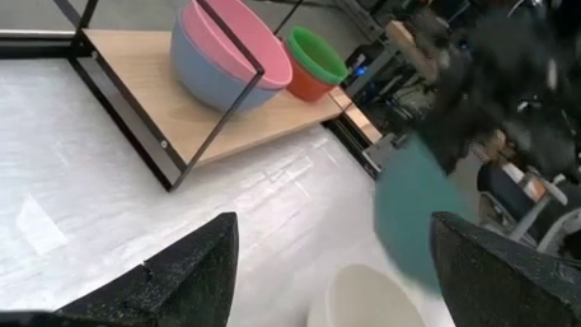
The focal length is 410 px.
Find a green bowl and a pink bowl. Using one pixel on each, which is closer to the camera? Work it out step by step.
Green bowl: at (314, 54), depth: about 71.2 cm
Pink bowl: at (240, 19), depth: about 52.8 cm
Comparison: 52.8 < 71.2
Answer: pink bowl
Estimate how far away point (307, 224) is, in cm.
56.7
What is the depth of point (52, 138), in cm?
39.5
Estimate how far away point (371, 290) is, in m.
0.454
